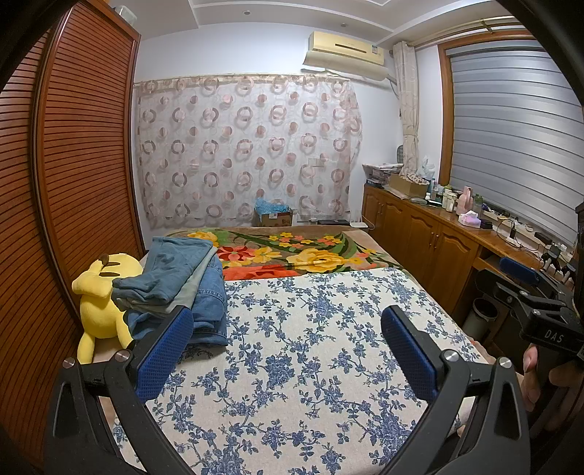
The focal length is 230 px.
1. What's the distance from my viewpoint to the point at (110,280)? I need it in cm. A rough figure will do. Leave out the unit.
54
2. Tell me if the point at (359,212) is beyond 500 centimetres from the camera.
no
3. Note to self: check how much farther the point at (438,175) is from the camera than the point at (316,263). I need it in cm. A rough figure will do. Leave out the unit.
48
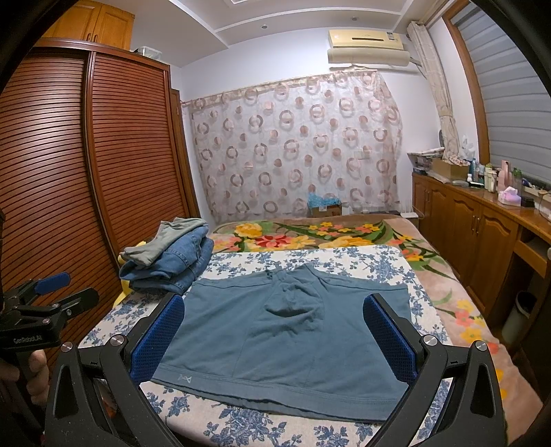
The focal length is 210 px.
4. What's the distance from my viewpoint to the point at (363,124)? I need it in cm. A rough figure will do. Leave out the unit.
177
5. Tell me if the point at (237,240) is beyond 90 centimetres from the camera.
yes
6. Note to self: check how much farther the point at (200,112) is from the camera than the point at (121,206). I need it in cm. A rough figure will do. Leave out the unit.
118
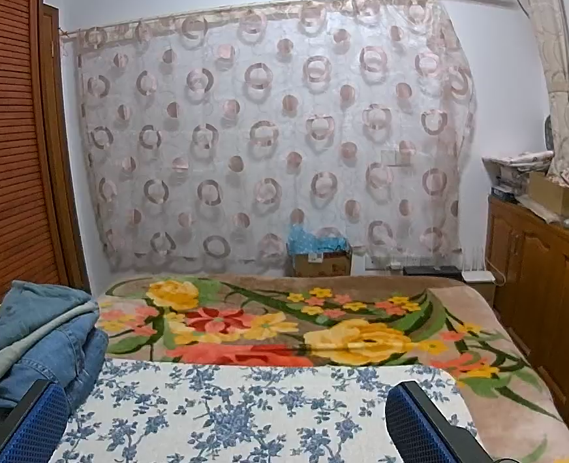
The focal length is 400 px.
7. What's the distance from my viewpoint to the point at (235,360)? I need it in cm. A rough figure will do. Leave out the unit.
104
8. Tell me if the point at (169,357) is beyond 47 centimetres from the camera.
yes
